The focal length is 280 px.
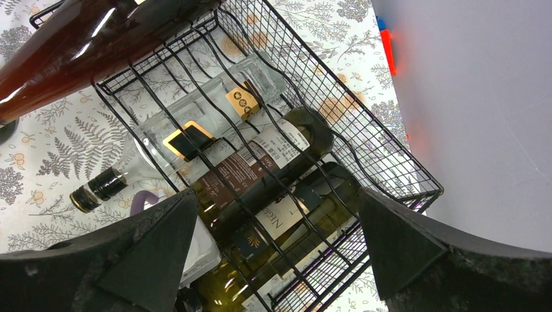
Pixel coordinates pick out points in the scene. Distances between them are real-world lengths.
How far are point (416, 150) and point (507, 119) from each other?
0.523ft

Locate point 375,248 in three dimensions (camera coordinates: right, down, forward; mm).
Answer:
(42, 39, 122)

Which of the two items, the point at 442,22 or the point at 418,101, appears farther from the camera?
the point at 418,101

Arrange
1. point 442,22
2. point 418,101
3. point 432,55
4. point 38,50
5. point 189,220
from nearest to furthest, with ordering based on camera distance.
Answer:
point 189,220
point 38,50
point 442,22
point 432,55
point 418,101

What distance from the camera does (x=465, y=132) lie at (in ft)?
1.186

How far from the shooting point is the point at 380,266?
117 mm

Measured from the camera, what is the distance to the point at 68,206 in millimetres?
361

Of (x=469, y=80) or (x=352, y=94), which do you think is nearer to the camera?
(x=352, y=94)

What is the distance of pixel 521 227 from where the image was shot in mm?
304

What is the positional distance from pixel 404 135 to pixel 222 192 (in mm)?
295

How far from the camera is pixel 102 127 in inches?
15.30

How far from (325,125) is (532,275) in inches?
11.81

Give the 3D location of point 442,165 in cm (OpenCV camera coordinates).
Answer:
(24.0, 0.9, 40.8)

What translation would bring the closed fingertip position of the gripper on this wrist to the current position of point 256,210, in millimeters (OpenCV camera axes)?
(-24, 39, 163)

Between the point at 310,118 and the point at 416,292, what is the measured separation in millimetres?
269

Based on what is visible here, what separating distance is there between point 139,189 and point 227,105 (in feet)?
0.556

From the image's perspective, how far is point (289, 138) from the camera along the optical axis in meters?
0.323

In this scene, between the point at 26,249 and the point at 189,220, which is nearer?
the point at 189,220

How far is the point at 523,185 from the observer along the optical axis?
296mm

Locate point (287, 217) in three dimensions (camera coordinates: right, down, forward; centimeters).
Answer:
(0.9, 6.2, 29.9)

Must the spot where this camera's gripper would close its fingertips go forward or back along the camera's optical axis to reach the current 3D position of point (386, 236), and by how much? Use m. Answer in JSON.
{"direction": "back", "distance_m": 0.040}

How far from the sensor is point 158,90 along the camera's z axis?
0.408 metres

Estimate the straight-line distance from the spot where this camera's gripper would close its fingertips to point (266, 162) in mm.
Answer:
165

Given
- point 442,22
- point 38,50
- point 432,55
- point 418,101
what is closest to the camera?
point 38,50

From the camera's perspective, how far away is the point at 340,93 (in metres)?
0.437

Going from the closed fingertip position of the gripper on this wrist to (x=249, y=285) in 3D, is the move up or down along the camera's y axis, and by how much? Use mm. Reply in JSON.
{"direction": "down", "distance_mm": 109}

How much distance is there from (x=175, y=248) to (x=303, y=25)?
435 millimetres
